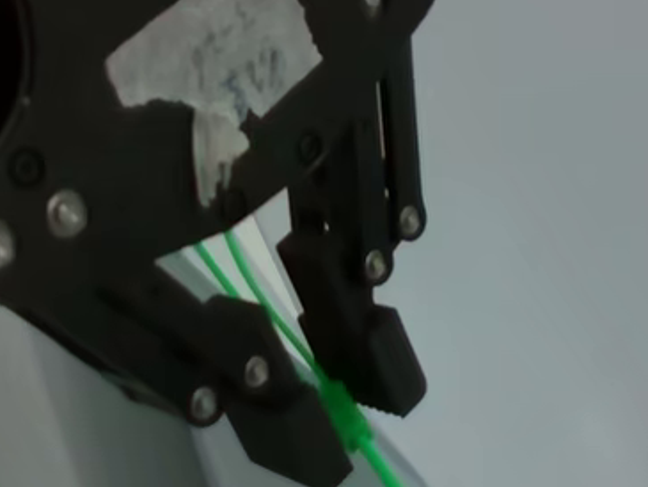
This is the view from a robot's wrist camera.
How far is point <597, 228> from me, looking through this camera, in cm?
Looks like 46.7 centimetres.
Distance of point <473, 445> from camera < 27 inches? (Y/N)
Y
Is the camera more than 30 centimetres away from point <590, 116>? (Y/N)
Y
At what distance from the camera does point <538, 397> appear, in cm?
Maybe 47.2 centimetres.
